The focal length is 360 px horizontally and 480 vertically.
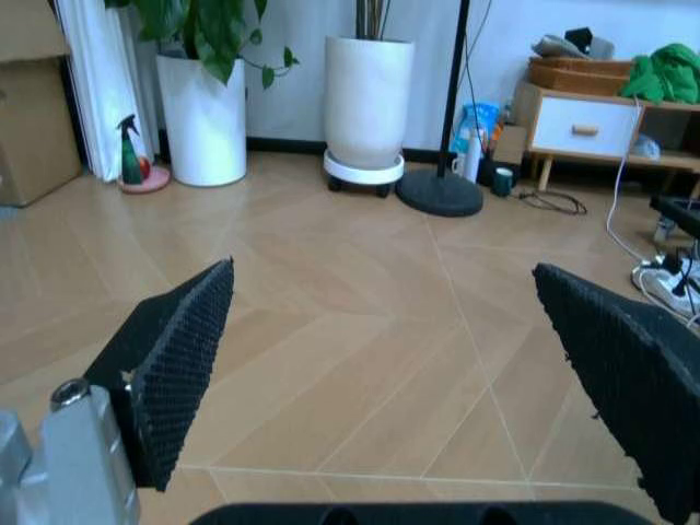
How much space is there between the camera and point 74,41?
1428 millimetres

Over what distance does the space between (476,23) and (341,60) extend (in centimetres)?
88.3

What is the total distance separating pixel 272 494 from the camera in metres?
0.63

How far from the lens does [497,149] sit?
181.8 cm

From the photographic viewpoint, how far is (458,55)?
1.53m

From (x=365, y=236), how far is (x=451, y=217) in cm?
43.8

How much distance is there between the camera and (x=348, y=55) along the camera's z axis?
1459mm

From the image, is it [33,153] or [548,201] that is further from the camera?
[548,201]

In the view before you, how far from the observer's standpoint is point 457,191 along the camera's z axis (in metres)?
1.68

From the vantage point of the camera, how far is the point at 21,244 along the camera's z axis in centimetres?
118.1

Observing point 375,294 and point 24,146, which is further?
point 24,146

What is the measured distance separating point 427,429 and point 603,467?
1.198 feet

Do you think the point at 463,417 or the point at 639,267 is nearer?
the point at 463,417

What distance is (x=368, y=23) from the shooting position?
5.078 feet

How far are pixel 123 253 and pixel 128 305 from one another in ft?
0.88

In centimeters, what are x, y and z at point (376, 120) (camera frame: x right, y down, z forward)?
(12.8, -47.0, 154.2)

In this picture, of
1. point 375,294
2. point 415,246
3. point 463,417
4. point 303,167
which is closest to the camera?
point 463,417

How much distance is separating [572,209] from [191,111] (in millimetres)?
1815

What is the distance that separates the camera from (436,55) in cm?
193.7

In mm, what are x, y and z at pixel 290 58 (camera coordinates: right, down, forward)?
(-262, -709, 1618)

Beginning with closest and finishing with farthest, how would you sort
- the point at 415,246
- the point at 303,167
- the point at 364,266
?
the point at 364,266
the point at 415,246
the point at 303,167

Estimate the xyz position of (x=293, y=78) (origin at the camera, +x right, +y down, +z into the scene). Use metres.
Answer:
(-0.304, -0.792, 1.999)

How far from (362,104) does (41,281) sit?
1221mm
